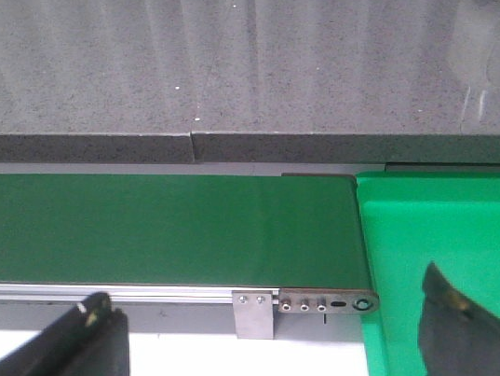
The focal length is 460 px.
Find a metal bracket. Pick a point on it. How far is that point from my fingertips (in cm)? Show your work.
Where the fingertips would meet: pixel (272, 321), depth ≈ 11.7 cm
Metal bracket: pixel (251, 306), depth ≈ 38.7 cm
Ahead = object depth - fingertip depth = 38.7 - 11.7 = 27.0 cm
Right of the fingertips ≈ -1.0 cm
Down from the fingertips ≈ 6.2 cm
Total distance = √(ahead² + right² + down²) = √(27.0² + (-1.0)² + 6.2²) = 27.7 cm
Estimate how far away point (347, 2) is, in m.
0.85
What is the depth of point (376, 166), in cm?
54.0
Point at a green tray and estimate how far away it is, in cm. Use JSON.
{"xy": [490, 229], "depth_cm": 51.7}
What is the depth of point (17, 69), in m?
0.66
